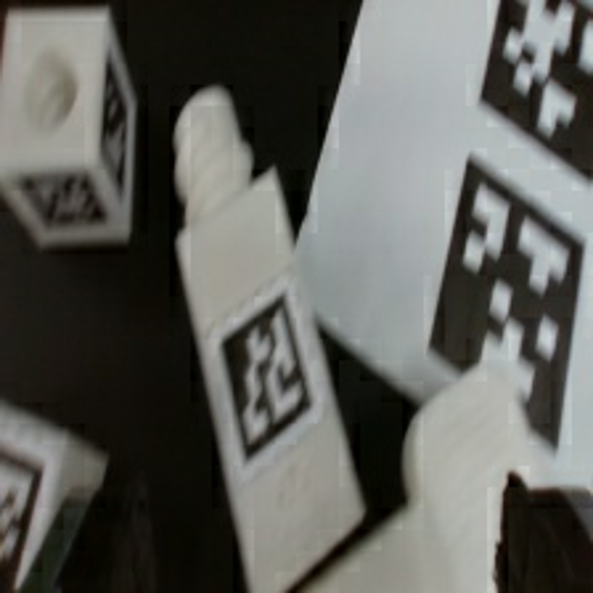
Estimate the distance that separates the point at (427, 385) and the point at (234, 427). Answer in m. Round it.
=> roughly 0.07 m
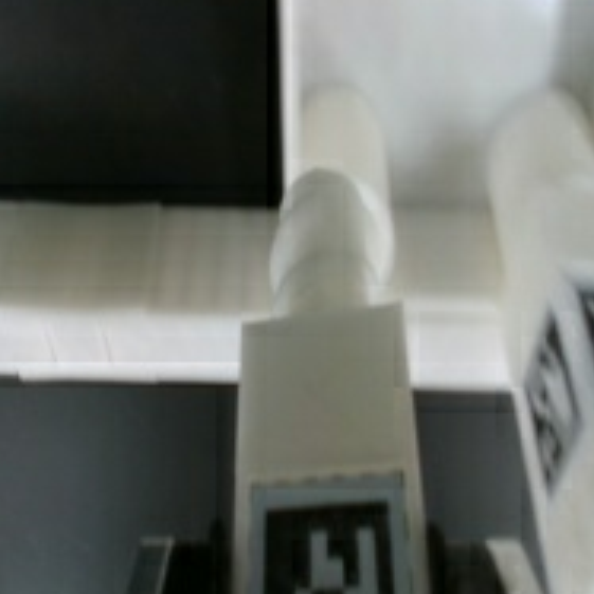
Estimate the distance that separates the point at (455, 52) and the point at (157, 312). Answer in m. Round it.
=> roughly 0.11 m
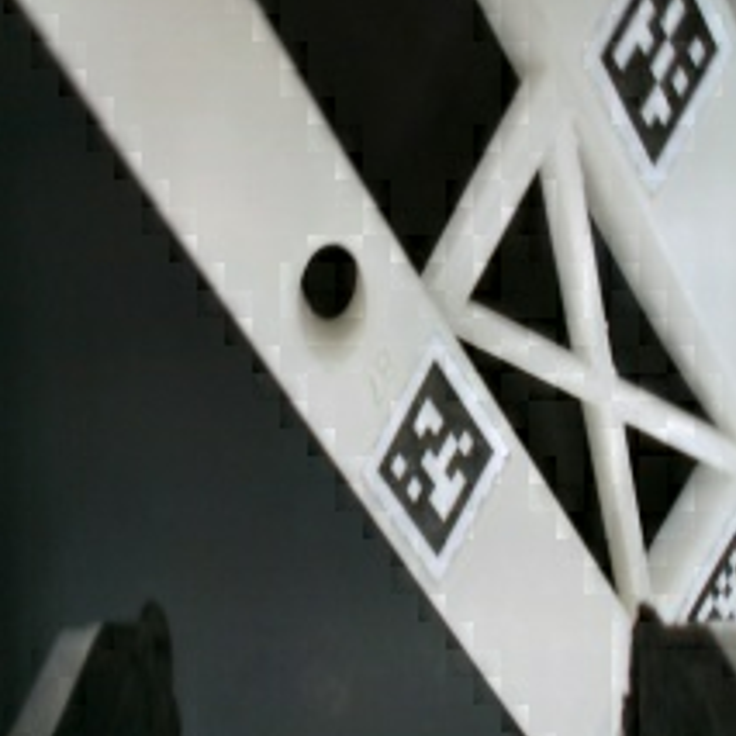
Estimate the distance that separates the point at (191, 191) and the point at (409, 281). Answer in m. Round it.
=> roughly 0.05 m
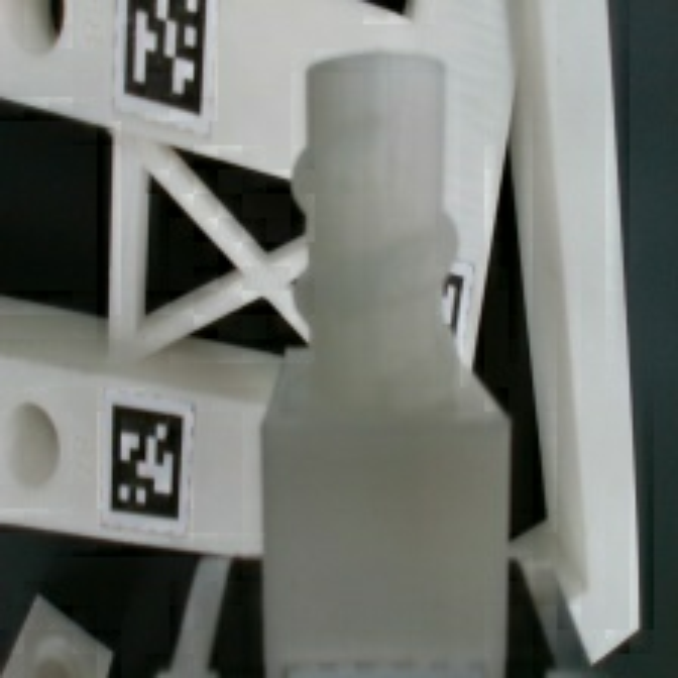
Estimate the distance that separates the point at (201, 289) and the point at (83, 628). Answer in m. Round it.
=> roughly 0.09 m
